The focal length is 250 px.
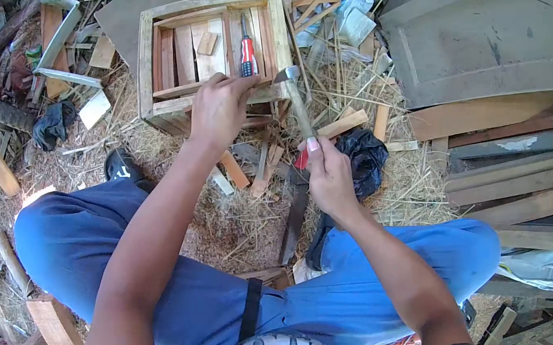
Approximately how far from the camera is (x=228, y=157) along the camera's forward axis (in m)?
0.657

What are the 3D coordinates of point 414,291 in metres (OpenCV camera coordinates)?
(0.197, 0.161, 0.285)

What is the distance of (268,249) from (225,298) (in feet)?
1.166

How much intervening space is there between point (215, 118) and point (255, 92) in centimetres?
12.4

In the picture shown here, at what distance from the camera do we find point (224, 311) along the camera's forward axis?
356mm

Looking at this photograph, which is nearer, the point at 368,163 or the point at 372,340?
the point at 372,340

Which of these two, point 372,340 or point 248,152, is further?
point 248,152

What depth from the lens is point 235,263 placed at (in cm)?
70.3

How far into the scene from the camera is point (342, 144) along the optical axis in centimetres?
61.9

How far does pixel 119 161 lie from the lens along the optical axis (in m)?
0.619

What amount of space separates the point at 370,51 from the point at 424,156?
0.387m

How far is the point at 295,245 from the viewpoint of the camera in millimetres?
705

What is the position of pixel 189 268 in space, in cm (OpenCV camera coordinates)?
(-14.0, 15.2, 36.3)

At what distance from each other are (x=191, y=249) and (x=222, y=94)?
0.537 metres

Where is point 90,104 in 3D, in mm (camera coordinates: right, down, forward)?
(-615, -247, 653)

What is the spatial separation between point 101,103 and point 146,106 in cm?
43.3

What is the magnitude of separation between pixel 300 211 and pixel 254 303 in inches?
13.48

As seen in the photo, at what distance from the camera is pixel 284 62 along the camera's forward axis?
41.3 cm

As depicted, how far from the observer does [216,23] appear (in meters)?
0.443

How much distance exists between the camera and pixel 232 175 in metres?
0.666
